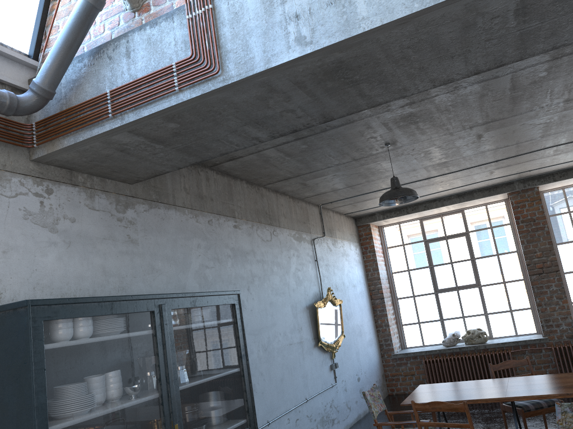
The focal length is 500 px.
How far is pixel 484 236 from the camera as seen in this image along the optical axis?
10.8 meters

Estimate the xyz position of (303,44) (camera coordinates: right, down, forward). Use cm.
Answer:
(10, -98, 286)

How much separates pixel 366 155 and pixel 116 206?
3428 mm

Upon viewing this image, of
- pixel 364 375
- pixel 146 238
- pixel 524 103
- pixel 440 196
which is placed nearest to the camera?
pixel 146 238

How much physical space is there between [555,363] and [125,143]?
8.84m

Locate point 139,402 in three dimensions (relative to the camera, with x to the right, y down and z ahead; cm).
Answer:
(-103, 132, 348)

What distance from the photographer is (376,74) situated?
324 cm

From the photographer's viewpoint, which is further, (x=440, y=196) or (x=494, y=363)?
(x=440, y=196)

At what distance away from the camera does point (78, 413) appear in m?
3.02

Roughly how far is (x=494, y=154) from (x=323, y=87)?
17.1 ft

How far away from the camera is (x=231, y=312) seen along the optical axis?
4804 millimetres

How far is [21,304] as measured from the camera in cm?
285

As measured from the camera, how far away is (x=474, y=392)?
5.21m

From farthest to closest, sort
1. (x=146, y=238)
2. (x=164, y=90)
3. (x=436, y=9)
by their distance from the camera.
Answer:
1. (x=146, y=238)
2. (x=164, y=90)
3. (x=436, y=9)

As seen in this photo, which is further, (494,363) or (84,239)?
(494,363)

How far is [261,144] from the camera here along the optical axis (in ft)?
18.4

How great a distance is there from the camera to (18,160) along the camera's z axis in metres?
3.70

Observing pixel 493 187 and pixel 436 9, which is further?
pixel 493 187

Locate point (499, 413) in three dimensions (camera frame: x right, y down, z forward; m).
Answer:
(3.32, 3.10, 7.71)

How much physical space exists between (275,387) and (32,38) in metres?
4.75

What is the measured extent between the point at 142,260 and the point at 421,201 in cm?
730

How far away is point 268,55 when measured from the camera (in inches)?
116

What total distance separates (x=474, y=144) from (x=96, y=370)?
5.71 meters
